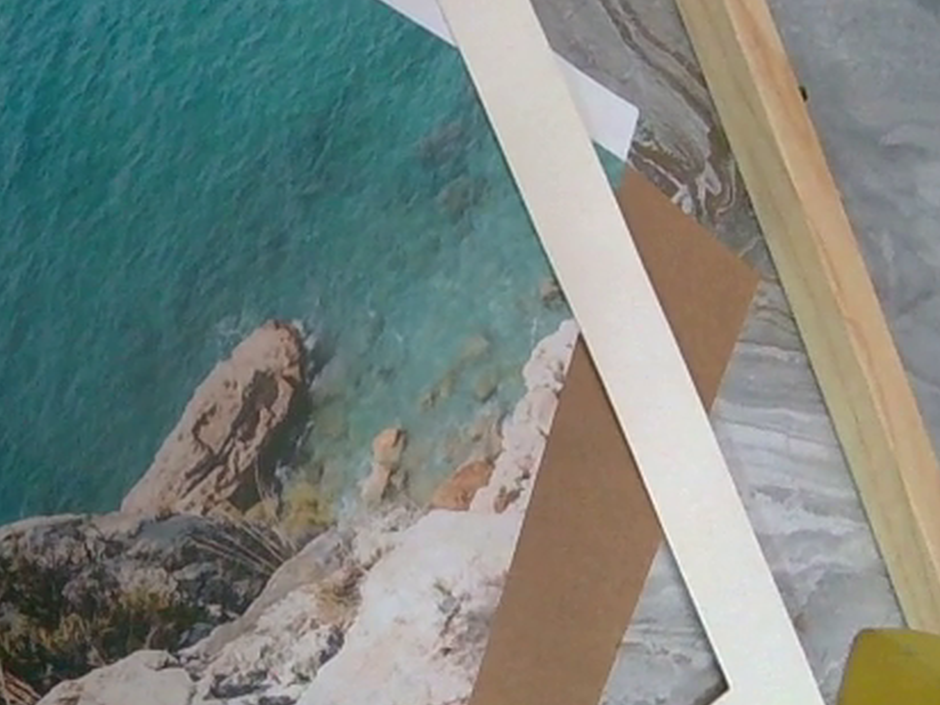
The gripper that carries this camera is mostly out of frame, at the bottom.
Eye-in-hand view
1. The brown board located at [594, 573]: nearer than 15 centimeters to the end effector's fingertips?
yes
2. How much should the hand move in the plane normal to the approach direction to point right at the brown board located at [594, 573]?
4.0 centimeters right, 5.8 centimeters down
